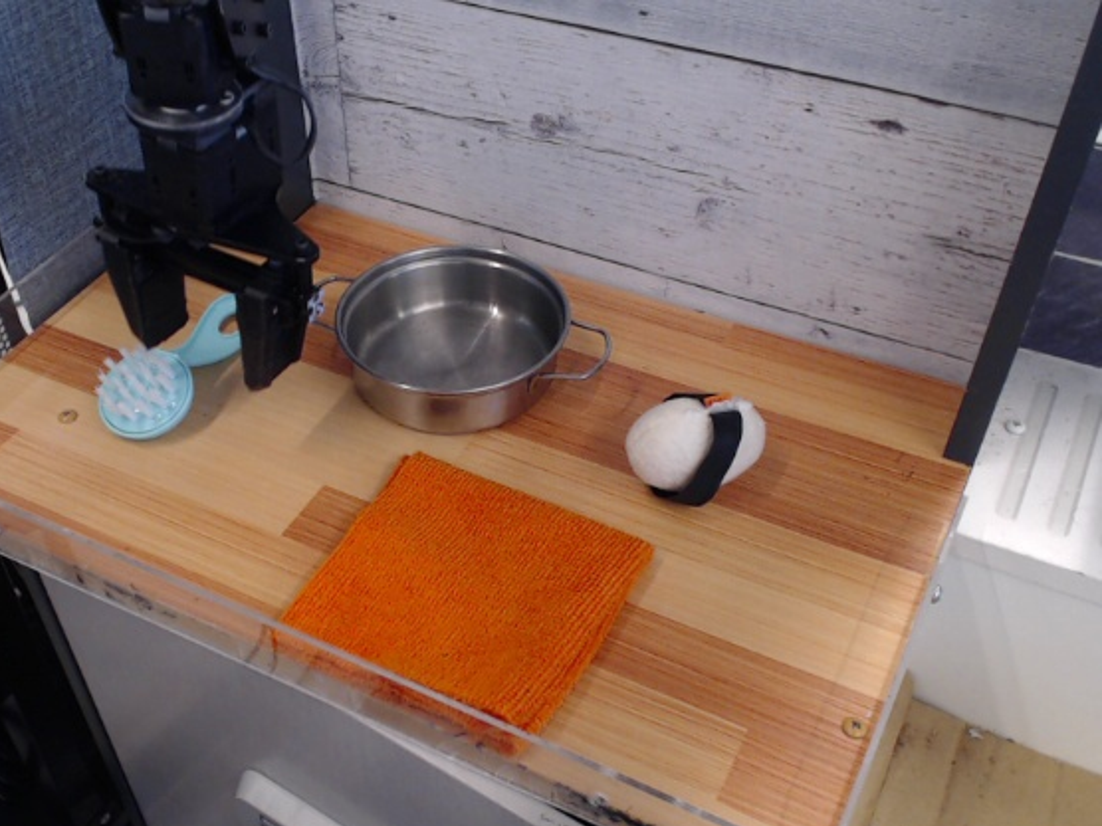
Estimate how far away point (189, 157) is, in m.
0.41
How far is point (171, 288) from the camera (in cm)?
49.2
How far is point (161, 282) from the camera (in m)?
0.48
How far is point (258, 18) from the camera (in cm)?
41.4
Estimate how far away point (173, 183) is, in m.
0.43
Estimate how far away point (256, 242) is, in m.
0.43
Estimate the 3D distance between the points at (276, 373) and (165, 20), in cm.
14.2
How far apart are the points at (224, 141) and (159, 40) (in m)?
0.04
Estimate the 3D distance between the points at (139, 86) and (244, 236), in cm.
6.2
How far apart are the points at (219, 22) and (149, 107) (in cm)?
3.7
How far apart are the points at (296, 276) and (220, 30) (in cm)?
8.6
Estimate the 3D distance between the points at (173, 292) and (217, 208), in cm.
7.3
